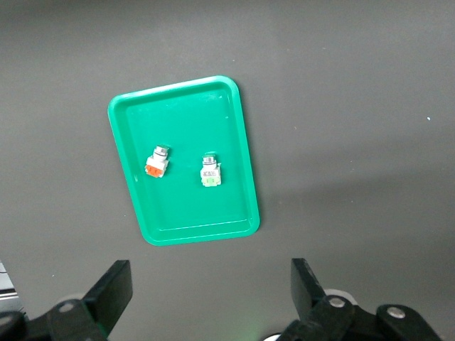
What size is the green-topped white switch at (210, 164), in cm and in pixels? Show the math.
Real size: about 6.6 cm
Edge pixels: (210, 153), (210, 186)
Size in the image = 186 - 153 = 33 px
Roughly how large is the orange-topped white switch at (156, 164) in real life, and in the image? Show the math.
Real size: about 6.3 cm
Edge pixels: (153, 176), (161, 147)
Size in the image = sqrt((161 - 153)^2 + (176 - 147)^2) = 30 px
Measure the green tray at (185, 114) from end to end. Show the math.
Real size: about 33.2 cm
Edge pixels: (170, 85), (199, 242)
Size in the image = sqrt((199 - 170)^2 + (242 - 85)^2) = 160 px
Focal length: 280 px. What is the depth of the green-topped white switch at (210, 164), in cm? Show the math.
Depth = focal length * real size / size in the image = 280 * 6.6 / 33 = 56.0 cm
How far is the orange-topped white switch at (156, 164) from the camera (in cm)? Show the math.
Depth = focal length * real size / size in the image = 280 * 6.3 / 30 = 58.8 cm
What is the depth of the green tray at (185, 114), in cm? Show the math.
Depth = focal length * real size / size in the image = 280 * 33.2 / 160 = 58.1 cm
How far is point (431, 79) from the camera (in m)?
0.499
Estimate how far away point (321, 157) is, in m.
0.557
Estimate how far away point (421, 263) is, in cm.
60.0
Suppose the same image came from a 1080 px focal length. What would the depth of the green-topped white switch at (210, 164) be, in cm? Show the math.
Depth = focal length * real size / size in the image = 1080 * 6.6 / 33 = 216.0 cm
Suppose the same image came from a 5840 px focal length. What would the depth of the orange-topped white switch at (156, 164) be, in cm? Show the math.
Depth = focal length * real size / size in the image = 5840 * 6.3 / 30 = 1226.4 cm
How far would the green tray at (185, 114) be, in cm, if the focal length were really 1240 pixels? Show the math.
Depth = focal length * real size / size in the image = 1240 * 33.2 / 160 = 257.3 cm
